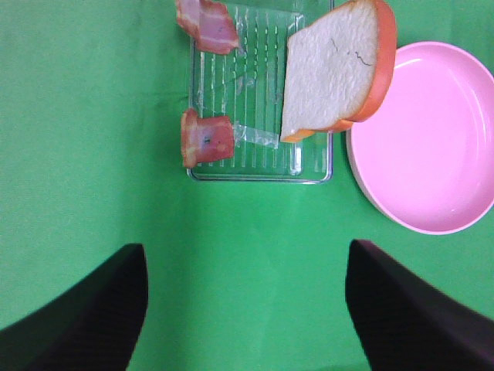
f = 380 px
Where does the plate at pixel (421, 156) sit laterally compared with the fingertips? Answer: 203 mm to the right.
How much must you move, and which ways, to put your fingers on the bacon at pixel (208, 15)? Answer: 31 mm to the left, 79 mm up, 294 mm forward.
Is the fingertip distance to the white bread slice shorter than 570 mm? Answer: Yes.
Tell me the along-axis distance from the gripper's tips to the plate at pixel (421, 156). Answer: Approx. 307 mm.
